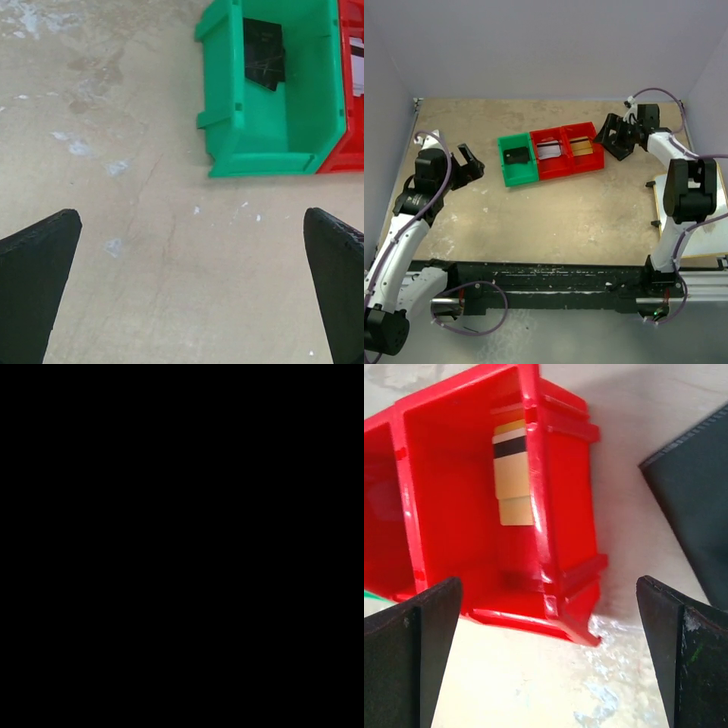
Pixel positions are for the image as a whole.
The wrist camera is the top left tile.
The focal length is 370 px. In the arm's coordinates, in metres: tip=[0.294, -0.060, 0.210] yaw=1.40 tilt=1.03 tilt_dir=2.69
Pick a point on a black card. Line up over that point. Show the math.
Black card: at (263, 57)
Where the gripper would land: (104, 210)
Gap right in the picture ≈ 0.157 m
Gap up in the picture ≈ 0.161 m
Picture right, in the arm's axes = (cos(yaw), sin(yaw)) = (cos(1.40), sin(1.40)) = (0.170, 0.985)
Picture up, in the arm's axes = (-sin(yaw), cos(yaw)) = (-0.985, 0.170)
Move = gap right · picture right + gap up · picture up = 0.157 · (0.170, 0.985) + 0.161 · (-0.985, 0.170) = (-0.132, 0.182) m
Target = tip + move = (0.294, -0.060) + (-0.132, 0.182) = (0.162, 0.122) m
Distance to move = √((-0.132)² + 0.182²) = 0.225 m
Lined up already (within 0.02 m)? 0.225 ≥ 0.02, so no
